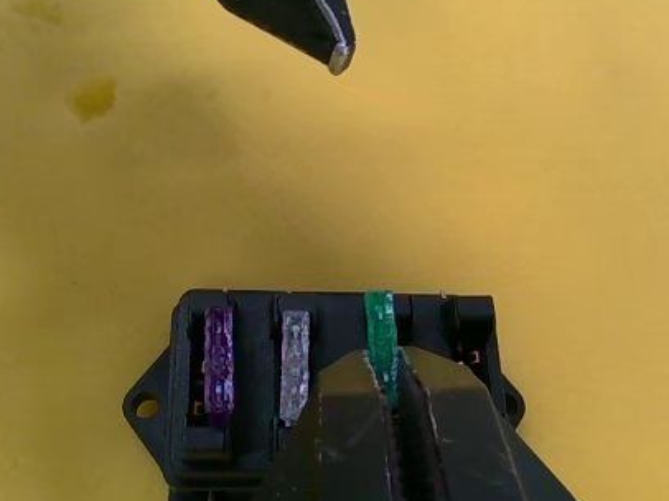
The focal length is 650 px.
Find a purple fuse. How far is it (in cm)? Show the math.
Position in the image: (216, 361)
Opposite edges: (219, 309), (219, 424)
Apparent size = 424 - 309 = 115 px
Real size ~ 2.3 cm
Distance from the camera = focal length * real size / apparent size = 650 * 2.3 / 115 = 13.0 cm
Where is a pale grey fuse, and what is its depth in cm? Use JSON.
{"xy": [294, 371], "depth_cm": 12.4}
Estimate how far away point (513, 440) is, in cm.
7.2
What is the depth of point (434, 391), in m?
0.08
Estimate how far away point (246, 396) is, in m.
0.12
